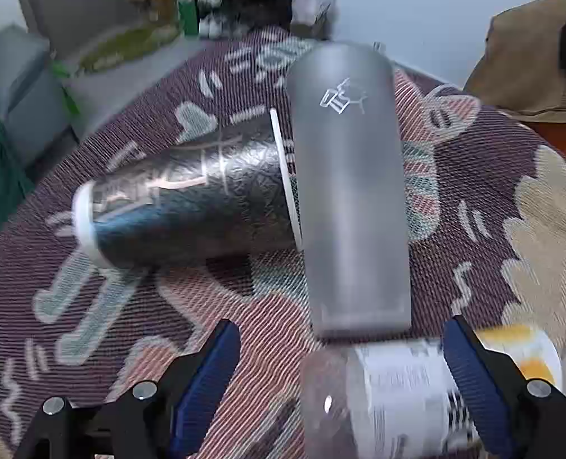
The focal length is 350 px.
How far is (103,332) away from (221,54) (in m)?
0.28

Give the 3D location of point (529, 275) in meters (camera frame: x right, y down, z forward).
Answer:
(0.187, 0.036, 0.215)

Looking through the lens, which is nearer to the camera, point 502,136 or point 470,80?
point 502,136

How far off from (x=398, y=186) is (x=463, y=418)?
130 mm

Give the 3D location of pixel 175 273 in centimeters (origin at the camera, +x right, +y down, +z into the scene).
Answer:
(-7.5, 3.0, 23.0)

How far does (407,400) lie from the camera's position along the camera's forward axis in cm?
12.5

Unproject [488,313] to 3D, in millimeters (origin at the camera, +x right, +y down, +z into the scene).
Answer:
(140, 59, 204)

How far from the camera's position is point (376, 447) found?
123 mm

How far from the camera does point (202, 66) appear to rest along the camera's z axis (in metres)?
0.32

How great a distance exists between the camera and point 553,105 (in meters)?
0.55

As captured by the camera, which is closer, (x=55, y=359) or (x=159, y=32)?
(x=55, y=359)

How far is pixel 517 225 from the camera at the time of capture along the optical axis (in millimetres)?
237

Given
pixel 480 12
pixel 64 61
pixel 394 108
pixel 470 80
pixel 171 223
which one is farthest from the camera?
pixel 64 61

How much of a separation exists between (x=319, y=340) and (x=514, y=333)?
4.47 inches

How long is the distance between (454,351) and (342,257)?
0.09 meters

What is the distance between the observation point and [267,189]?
6.81 inches

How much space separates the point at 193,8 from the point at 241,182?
6.727ft

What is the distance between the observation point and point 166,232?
0.607 feet

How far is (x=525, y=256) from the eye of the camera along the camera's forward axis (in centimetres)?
22.3

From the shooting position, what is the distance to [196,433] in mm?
75

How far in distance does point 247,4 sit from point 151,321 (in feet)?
5.74

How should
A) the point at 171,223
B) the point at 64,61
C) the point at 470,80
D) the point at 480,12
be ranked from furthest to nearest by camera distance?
the point at 64,61
the point at 480,12
the point at 470,80
the point at 171,223

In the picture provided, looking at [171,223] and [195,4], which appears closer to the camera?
[171,223]
